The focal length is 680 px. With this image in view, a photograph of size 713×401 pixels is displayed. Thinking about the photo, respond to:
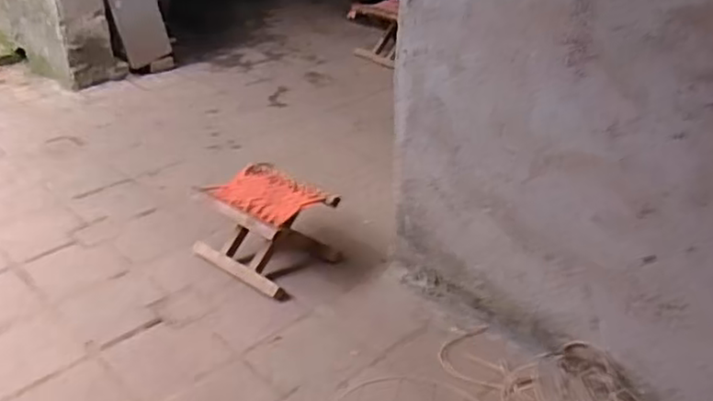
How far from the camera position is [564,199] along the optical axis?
121.9cm

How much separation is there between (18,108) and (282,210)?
1.445 meters

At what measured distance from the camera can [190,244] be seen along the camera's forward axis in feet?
5.572

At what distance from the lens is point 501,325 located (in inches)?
57.87

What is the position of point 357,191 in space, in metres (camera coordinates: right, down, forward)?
(0.004, -0.023, 1.791)

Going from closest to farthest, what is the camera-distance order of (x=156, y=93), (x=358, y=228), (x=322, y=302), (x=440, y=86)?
(x=440, y=86), (x=322, y=302), (x=358, y=228), (x=156, y=93)

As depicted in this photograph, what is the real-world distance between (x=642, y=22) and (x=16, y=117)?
215.0 centimetres

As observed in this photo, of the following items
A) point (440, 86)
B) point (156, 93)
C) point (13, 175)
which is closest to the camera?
point (440, 86)

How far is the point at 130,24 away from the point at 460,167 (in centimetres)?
189.8

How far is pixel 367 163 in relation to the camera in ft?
6.539

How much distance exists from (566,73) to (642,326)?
47.4cm

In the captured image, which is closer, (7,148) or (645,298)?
(645,298)

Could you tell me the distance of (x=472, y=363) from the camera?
1387 mm

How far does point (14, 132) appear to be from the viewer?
7.563 feet

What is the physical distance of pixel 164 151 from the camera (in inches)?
85.01

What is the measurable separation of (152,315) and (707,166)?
3.710ft

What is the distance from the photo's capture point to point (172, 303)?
1533 mm

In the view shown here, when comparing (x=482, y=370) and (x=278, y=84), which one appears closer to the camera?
(x=482, y=370)

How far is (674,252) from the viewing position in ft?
3.668

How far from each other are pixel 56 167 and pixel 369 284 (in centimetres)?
113.7

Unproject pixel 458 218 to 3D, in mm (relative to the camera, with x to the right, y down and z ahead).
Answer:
(215, 38, 1439)

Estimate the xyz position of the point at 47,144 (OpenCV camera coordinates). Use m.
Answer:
(-1.027, -0.185, 2.255)
